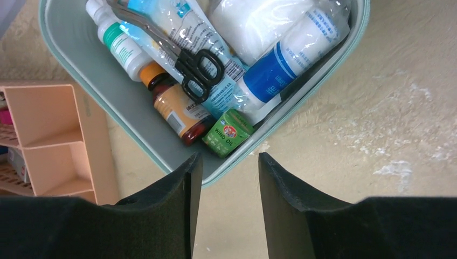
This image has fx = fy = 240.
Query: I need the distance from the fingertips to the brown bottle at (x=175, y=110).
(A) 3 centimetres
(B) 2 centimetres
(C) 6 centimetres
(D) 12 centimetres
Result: D
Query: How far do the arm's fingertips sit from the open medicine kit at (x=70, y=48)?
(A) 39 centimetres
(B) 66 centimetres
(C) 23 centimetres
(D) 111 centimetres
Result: C
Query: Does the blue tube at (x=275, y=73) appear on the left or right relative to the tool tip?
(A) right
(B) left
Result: A
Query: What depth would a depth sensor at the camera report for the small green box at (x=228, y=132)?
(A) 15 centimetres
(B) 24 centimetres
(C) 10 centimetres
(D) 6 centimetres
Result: B
